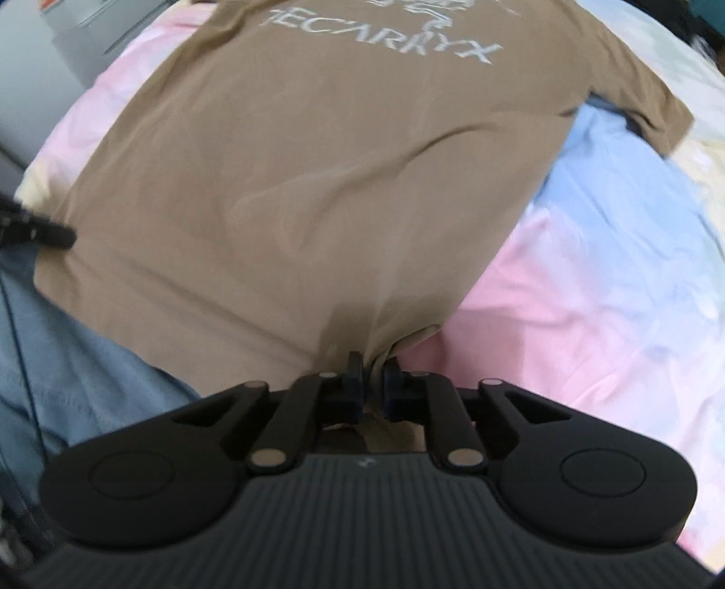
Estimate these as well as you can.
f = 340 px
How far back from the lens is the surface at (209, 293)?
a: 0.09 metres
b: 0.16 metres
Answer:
b
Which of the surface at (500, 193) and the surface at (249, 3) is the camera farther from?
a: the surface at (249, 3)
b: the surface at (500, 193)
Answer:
a
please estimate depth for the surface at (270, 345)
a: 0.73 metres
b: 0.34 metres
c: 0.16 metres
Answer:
c
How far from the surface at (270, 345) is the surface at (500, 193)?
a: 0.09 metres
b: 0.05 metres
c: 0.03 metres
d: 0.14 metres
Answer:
d
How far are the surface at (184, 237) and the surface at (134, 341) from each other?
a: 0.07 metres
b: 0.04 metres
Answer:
a
